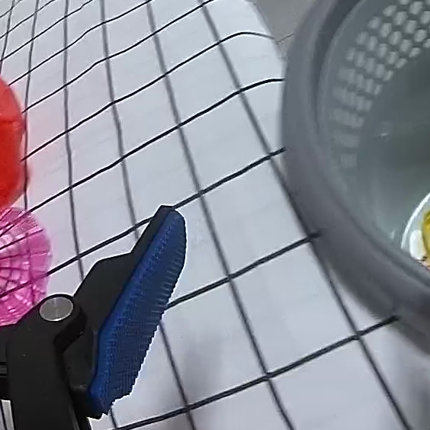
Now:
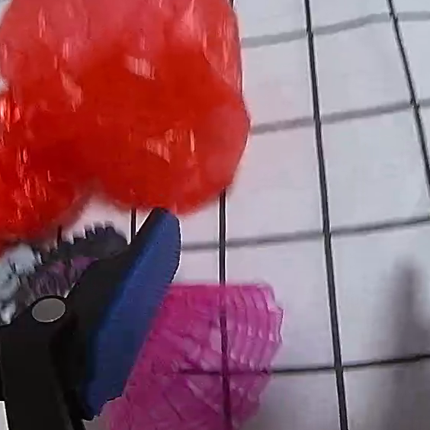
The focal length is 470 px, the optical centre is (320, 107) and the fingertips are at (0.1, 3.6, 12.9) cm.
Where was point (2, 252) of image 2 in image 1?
out of view
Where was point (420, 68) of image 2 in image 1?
[118, 81]
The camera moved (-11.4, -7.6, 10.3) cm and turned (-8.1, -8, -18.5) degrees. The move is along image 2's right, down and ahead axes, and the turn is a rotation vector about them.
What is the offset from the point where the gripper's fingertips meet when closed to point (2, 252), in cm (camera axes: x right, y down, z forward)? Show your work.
Match in image 1: out of view, so can't triangulate
Estimated depth ≈ 16.0 cm
Right of the camera ≈ -13.6 cm
Down from the camera ≈ 6.2 cm
Offset = (right, down, depth) − fingertips = (-13.6, 6.2, 16.0) − (0.1, 3.6, 12.9) = (-13.7, 2.6, 3.1) cm
Between the fingers? no
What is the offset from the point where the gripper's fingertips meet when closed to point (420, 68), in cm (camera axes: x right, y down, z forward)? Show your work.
Match in image 1: (118, 81)
Lens distortion: too large to triangulate
Estimated depth ≈ 19.0 cm
Right of the camera = (x − centre x) × depth / focal length = (420 − 320) × 19.0 / 470 = 4.0 cm
Down from the camera = (y − centre y) × depth / focal length = (68 − 107) × 19.0 / 470 = -1.6 cm
Offset = (right, down, depth) − fingertips = (4.0, -1.6, 19.0) − (0.1, 3.6, 12.9) = (3.9, -5.2, 6.1) cm
Between the fingers? no
